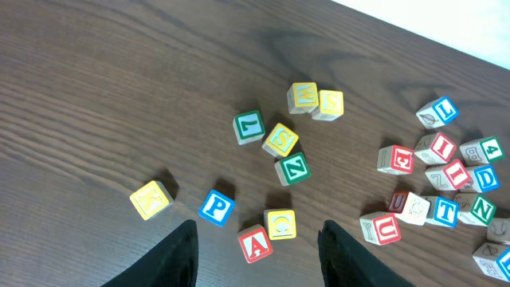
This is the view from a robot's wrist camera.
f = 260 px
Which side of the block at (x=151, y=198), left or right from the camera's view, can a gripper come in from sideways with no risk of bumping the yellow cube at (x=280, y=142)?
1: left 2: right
1
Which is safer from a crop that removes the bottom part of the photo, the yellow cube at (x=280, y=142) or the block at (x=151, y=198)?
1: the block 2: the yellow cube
2
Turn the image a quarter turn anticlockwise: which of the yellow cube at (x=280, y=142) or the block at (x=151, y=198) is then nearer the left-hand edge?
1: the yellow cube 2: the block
1
